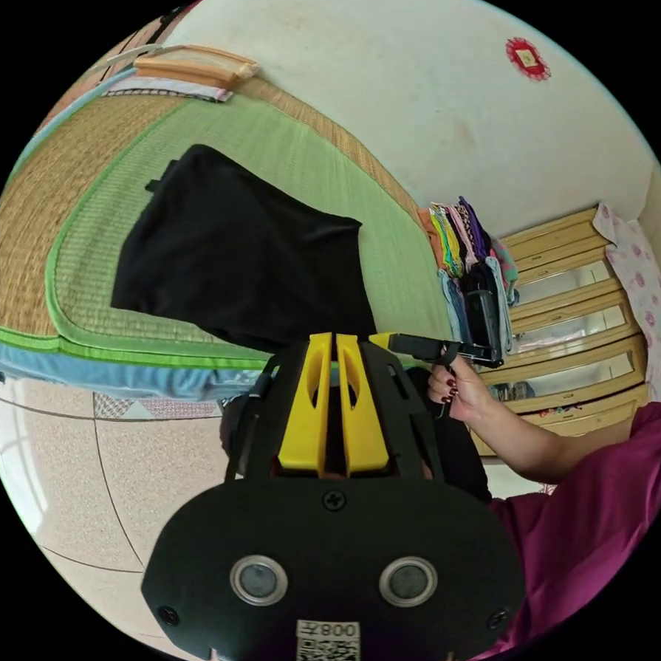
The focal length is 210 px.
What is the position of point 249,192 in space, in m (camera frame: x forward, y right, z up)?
(0.381, -0.177, 0.302)

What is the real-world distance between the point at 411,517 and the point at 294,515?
0.03m

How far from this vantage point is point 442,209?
145.0 centimetres

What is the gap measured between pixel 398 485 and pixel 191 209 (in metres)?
0.44

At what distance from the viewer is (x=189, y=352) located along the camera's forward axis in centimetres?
28.2

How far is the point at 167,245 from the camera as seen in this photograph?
25.6 cm

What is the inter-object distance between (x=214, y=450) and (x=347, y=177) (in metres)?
1.61

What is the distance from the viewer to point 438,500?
0.04m

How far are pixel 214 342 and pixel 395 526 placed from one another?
34.3cm

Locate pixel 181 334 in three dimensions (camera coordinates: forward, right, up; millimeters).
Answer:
(273, -229, -3)

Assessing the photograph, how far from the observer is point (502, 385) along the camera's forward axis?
2.17 m

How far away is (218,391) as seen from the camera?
388 millimetres

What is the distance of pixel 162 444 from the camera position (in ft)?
2.59

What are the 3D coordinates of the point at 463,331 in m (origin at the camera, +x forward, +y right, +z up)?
(1.299, 0.938, 0.008)

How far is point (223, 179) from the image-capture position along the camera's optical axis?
336 mm

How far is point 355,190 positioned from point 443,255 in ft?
3.31

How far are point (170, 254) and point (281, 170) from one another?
512 mm

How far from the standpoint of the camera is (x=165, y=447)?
792 mm
